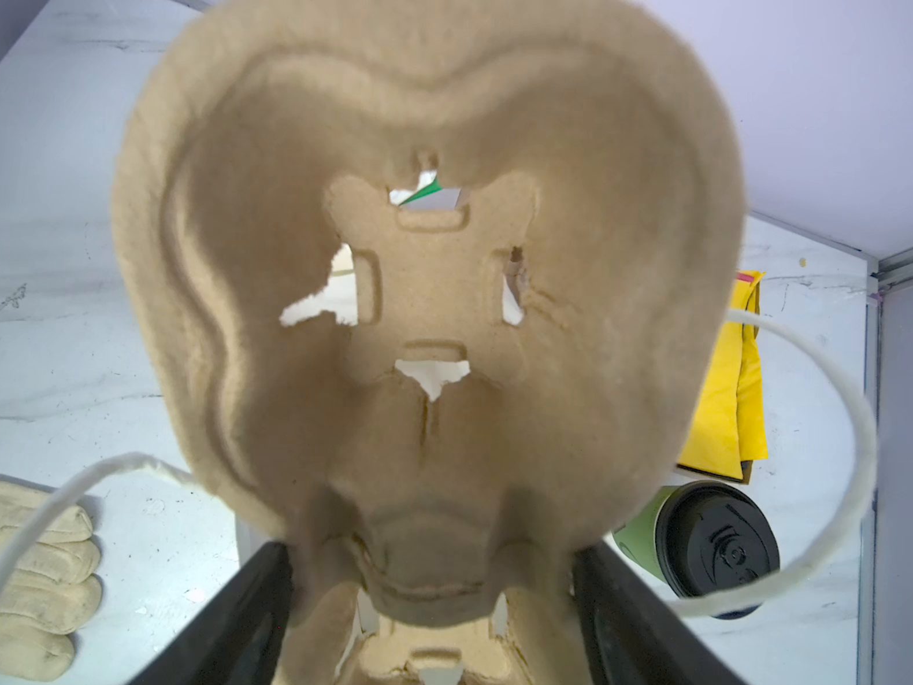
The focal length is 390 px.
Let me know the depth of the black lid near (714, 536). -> 28.3 cm.
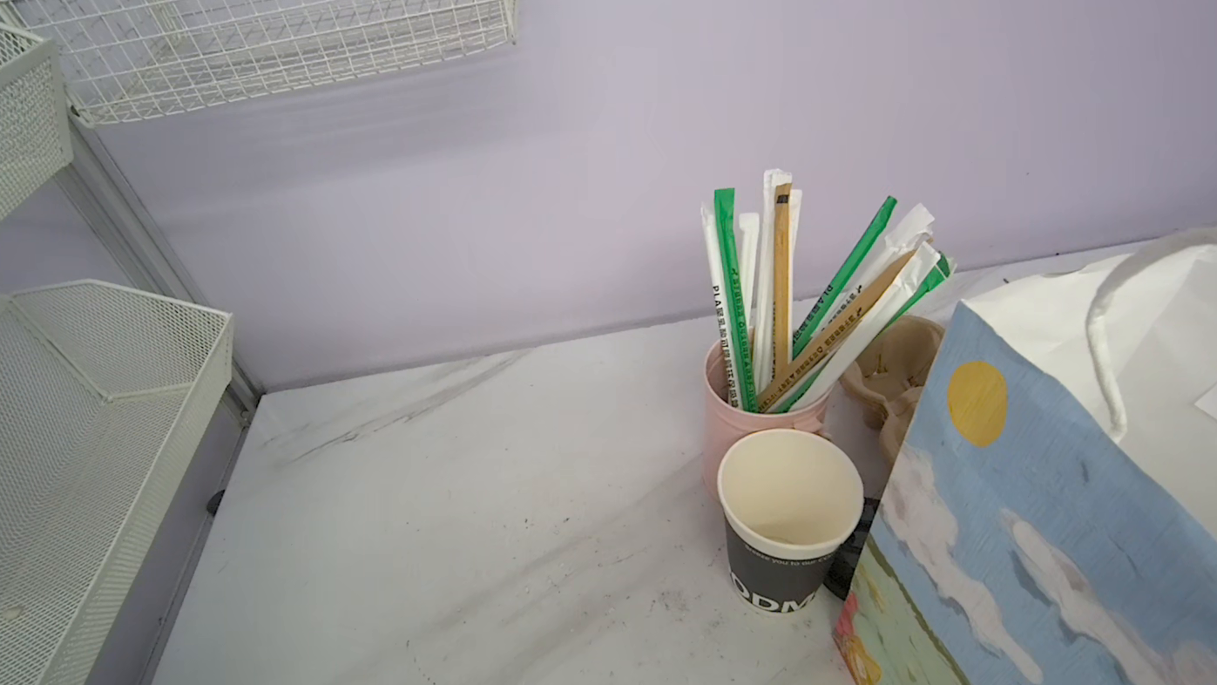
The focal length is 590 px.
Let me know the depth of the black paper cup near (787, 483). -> 40.8 cm.
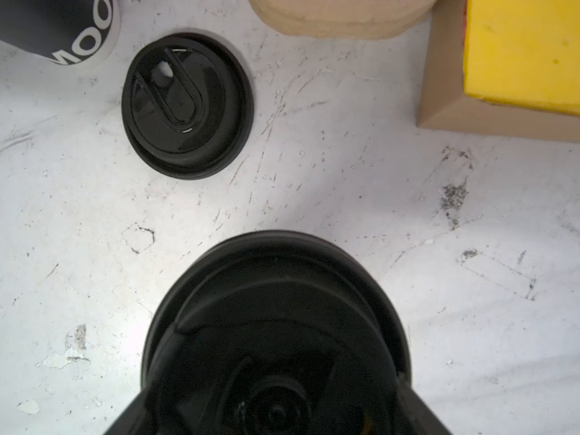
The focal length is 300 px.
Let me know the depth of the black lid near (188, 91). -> 19.1 cm.
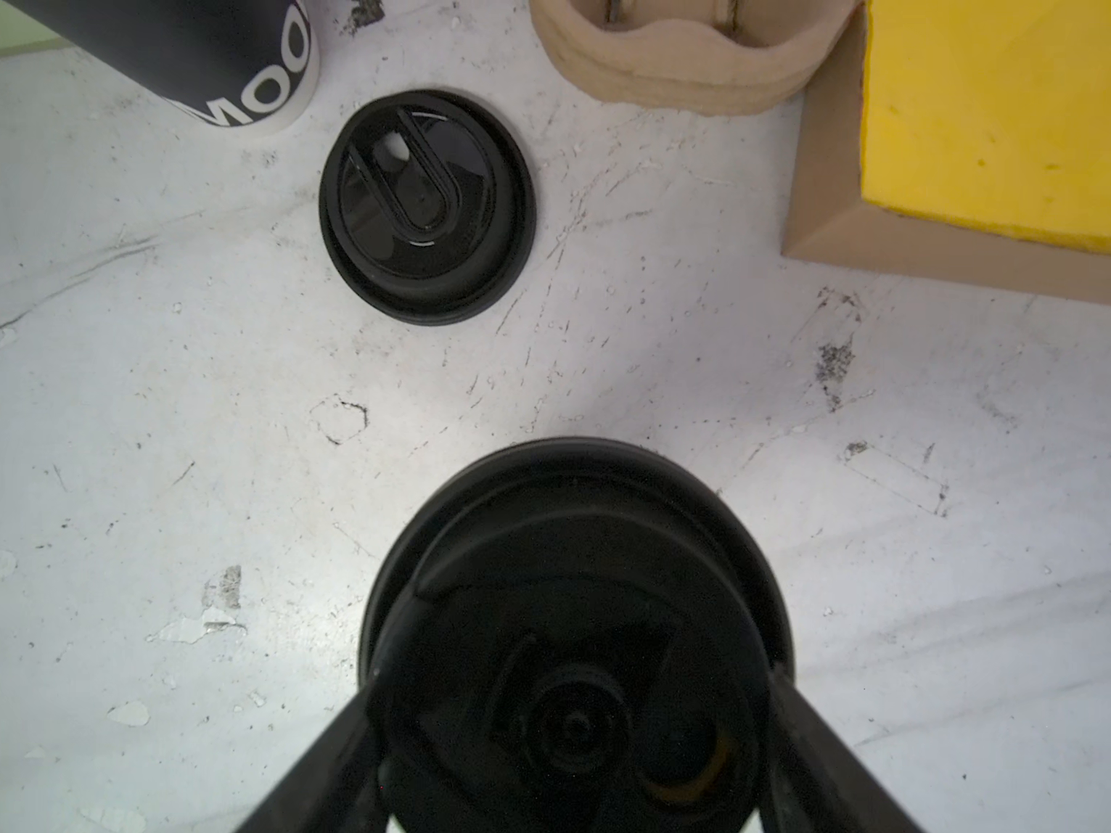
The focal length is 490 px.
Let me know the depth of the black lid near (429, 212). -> 19.2 cm.
